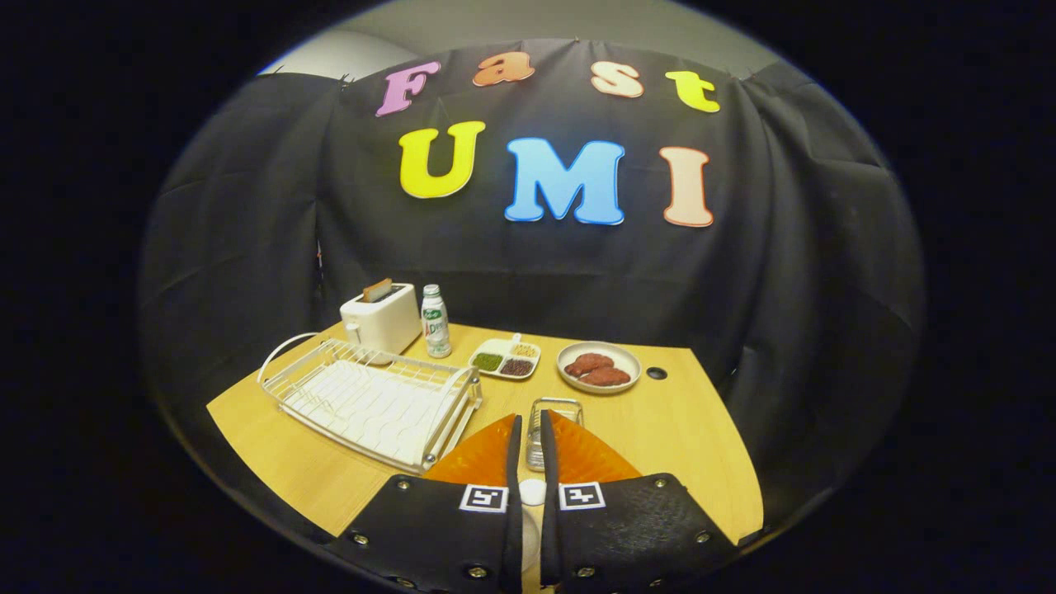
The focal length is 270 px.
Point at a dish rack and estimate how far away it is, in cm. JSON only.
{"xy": [390, 409], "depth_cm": 41.8}
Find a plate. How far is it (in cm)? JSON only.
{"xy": [500, 347], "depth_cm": 68.1}
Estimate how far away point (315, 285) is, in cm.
79.3
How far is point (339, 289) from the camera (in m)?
0.852
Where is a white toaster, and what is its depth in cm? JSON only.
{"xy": [383, 322], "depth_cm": 54.0}
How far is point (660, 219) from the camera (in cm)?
68.8
